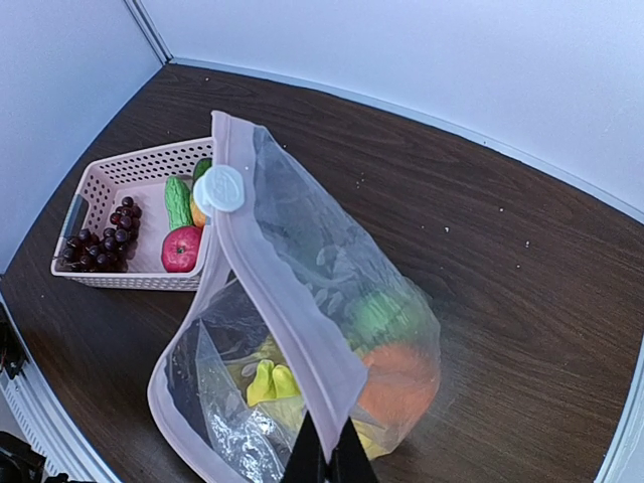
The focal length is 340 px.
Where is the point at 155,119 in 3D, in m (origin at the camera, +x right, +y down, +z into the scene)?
(-0.366, -0.256, 0.635)

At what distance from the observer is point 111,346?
430 mm

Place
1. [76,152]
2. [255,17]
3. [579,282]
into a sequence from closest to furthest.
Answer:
1. [579,282]
2. [255,17]
3. [76,152]

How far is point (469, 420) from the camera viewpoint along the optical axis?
32.2 centimetres

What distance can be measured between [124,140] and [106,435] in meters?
0.576

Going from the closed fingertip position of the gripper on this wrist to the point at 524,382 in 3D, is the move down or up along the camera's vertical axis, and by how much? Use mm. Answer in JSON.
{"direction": "down", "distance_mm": 112}

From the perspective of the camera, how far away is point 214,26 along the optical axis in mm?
586

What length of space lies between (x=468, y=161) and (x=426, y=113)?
11.6cm

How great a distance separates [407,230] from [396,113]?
0.215 meters

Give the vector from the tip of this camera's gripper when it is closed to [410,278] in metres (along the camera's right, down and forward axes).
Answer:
(0.099, -0.008, 0.313)

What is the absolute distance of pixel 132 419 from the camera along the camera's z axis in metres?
0.378

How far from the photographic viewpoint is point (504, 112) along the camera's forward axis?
0.426 m

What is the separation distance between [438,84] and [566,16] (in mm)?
221

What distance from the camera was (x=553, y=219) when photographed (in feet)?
1.318

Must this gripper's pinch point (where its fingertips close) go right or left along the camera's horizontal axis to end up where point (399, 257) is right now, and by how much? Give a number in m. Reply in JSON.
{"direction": "right", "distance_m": 0.089}

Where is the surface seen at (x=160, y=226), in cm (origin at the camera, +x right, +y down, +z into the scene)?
(-26.4, -2.0, 49.9)

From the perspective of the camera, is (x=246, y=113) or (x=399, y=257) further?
(x=246, y=113)

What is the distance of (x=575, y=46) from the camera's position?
0.282 m

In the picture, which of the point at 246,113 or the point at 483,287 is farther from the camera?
the point at 246,113

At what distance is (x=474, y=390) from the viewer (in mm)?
335

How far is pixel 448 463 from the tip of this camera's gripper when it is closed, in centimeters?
31.6

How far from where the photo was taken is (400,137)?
500mm

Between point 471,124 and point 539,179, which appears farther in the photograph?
point 471,124

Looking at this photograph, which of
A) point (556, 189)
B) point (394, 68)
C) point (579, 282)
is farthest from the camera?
point (394, 68)

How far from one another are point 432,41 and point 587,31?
210 mm

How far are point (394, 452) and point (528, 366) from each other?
0.600ft

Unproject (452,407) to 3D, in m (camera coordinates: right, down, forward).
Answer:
(0.140, 0.187, 0.332)
